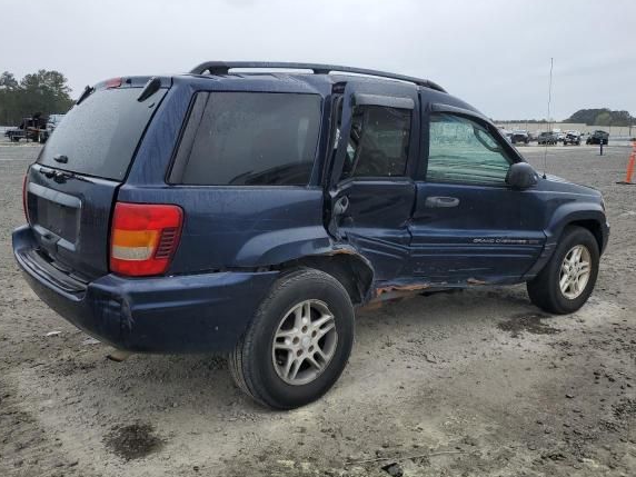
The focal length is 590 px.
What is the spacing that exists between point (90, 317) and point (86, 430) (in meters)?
0.65

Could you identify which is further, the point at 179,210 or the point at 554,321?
the point at 554,321

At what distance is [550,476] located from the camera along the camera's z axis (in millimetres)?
2737

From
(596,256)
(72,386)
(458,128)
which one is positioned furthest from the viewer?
(596,256)

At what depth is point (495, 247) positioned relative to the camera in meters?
4.42

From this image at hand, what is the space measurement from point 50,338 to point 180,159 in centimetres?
214

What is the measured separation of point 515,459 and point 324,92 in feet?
7.29

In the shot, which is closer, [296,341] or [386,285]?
[296,341]

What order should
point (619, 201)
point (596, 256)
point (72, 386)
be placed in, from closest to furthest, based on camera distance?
1. point (72, 386)
2. point (596, 256)
3. point (619, 201)

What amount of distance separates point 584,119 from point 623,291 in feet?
252

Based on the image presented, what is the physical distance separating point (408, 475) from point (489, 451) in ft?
1.59

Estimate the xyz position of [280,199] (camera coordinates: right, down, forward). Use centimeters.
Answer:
(-20, -21, 318)

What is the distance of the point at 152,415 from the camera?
323 cm

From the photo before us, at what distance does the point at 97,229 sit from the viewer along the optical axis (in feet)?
9.42

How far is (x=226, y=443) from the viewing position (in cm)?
296

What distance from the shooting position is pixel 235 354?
310 cm

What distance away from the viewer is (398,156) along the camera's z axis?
3.89 metres

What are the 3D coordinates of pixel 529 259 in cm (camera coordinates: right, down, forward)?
(167, 17, 468)

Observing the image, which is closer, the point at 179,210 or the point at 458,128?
the point at 179,210

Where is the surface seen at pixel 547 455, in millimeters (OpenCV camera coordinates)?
(1125, 1062, 2910)

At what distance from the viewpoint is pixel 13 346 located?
13.3 feet

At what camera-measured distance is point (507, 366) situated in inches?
157

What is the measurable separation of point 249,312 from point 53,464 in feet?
3.76
